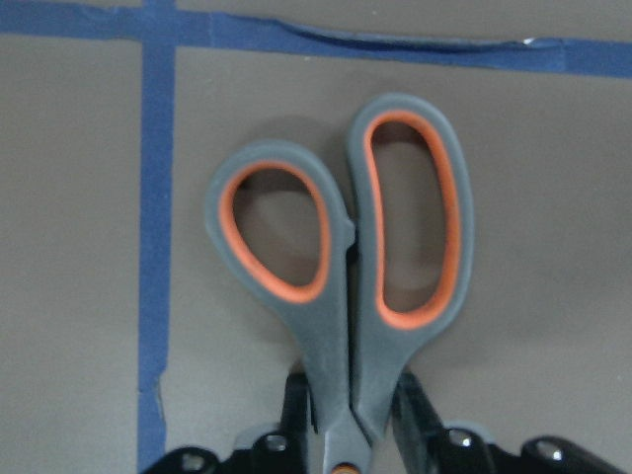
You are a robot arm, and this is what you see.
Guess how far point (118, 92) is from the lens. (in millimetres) 140 millimetres
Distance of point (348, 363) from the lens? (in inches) 5.6 inches
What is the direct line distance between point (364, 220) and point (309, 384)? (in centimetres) 5.6 centimetres
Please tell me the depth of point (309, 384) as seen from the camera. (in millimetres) 146 millimetres
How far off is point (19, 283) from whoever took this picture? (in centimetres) 15.1 centimetres
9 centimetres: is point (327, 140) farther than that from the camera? yes
